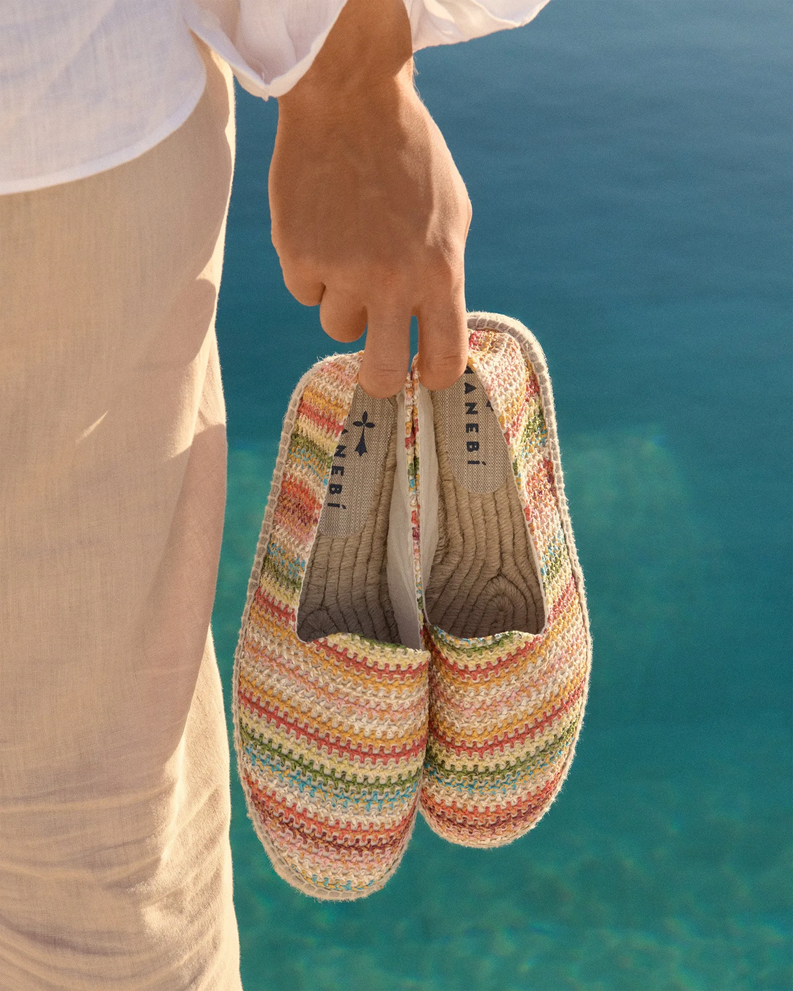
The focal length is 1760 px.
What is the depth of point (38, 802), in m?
0.809
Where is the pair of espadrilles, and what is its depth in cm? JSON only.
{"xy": [412, 618], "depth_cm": 89.4}
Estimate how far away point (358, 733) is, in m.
0.864
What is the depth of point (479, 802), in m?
0.907
